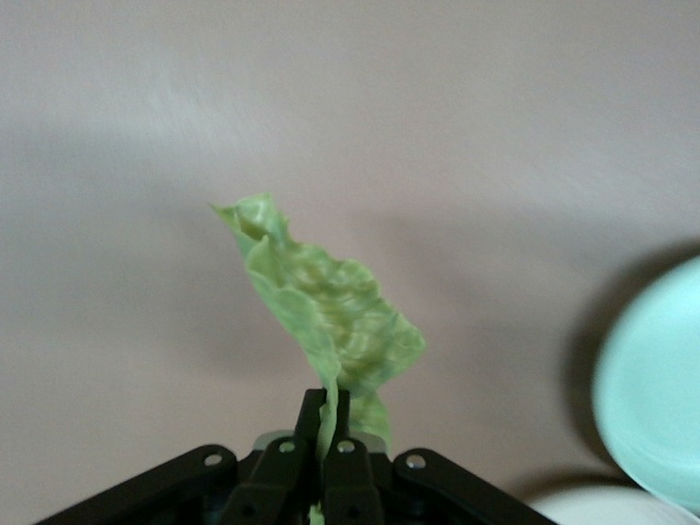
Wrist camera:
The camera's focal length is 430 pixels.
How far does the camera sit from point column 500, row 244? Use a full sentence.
Point column 500, row 244 appears at a camera distance of 286 millimeters.
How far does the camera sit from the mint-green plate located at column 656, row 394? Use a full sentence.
The mint-green plate located at column 656, row 394 appears at a camera distance of 298 millimeters.
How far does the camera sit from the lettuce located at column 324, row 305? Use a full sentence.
The lettuce located at column 324, row 305 appears at a camera distance of 138 millimeters.
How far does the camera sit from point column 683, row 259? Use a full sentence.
Point column 683, row 259 appears at a camera distance of 285 millimeters.
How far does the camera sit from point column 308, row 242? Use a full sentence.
Point column 308, row 242 appears at a camera distance of 289 millimeters.
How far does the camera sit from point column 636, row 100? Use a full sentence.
Point column 636, row 100 appears at a camera distance of 265 millimeters.
